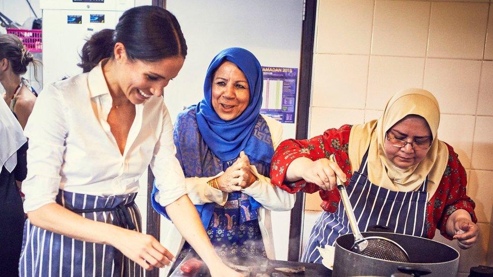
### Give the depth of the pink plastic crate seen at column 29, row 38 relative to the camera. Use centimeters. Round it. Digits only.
305

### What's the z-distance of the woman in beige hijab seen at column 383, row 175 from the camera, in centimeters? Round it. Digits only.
184

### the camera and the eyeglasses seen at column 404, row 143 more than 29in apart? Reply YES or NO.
YES

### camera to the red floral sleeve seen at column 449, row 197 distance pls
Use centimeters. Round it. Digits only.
186

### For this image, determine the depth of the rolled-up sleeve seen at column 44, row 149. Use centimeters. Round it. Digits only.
143

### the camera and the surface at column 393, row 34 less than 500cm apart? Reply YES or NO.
YES

